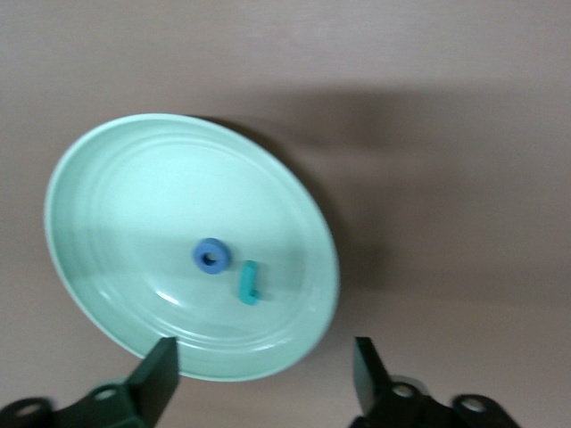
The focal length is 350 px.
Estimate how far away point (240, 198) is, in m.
0.22
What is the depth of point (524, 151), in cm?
18.5
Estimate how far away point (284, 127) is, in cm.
20.1
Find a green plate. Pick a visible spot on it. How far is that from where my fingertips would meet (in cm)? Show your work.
Where the fingertips would meet: at (266, 348), depth ≈ 16.4 cm
Green plate: at (149, 185), depth ≈ 22.5 cm
Forward = object depth − fingertip depth = 22.5 − 16.4 = 6.1 cm
Right of the fingertips ≈ -8.0 cm
Down from the fingertips ≈ -8.4 cm
Straight-line distance = √(forward² + right² + down²) = √(6.1² + (-8.0)² + (-8.4)²) = 13.1 cm
